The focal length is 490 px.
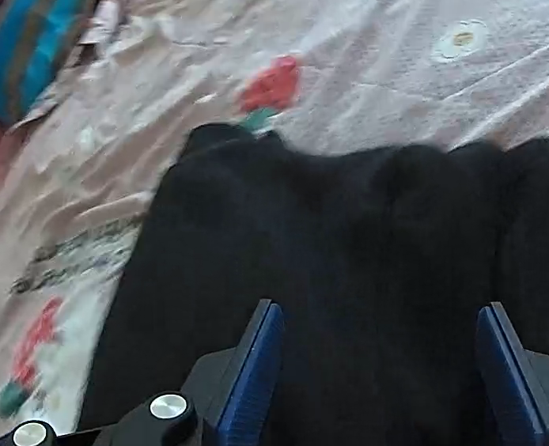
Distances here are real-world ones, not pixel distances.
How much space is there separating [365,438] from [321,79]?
0.805ft

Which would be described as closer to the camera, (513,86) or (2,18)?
(513,86)

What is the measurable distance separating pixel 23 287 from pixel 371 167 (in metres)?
0.411

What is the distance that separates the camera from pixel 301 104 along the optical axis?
1.031ft

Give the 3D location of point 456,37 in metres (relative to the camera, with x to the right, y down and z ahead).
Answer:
(0.104, -0.110, 0.255)

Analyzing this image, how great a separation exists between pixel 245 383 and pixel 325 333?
6.1 cm

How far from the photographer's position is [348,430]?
0.129 meters

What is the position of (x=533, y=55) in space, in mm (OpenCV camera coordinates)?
(130, -87, 213)

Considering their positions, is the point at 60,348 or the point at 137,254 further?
the point at 60,348

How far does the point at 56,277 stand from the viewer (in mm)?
411

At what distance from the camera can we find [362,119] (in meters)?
0.270

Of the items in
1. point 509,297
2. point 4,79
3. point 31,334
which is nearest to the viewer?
point 509,297

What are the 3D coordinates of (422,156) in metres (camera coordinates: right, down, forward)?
(0.051, -0.023, 0.161)

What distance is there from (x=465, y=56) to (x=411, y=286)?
0.163 meters

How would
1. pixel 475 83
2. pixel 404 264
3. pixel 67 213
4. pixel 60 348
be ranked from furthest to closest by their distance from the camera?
pixel 67 213, pixel 60 348, pixel 475 83, pixel 404 264

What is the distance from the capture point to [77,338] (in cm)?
33.8

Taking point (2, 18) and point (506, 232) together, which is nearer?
point (506, 232)

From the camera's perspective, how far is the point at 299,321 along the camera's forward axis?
0.520ft

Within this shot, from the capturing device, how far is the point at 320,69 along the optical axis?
321 mm

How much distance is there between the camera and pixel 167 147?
0.390 metres

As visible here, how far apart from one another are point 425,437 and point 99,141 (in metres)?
0.467

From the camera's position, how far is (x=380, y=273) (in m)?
0.154

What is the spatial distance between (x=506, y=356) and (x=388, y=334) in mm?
55
